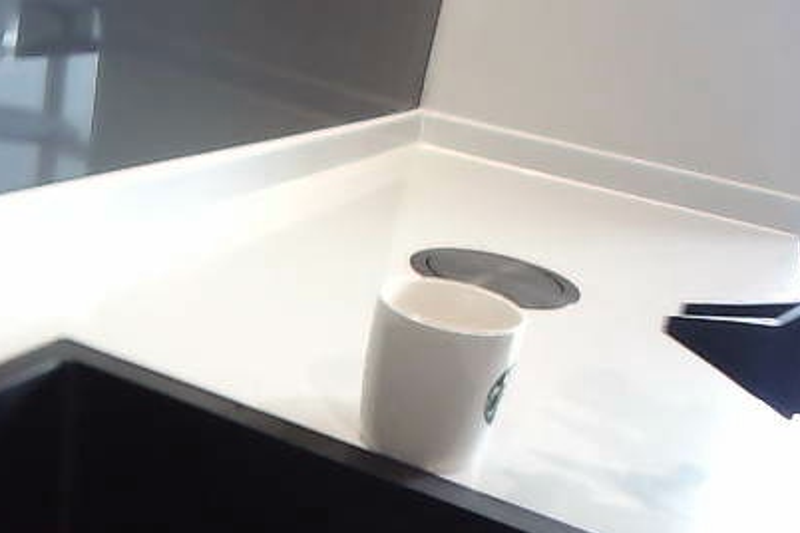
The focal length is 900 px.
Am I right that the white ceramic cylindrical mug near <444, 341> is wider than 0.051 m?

yep

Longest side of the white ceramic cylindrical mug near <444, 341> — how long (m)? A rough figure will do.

It comes to about 0.12 m.

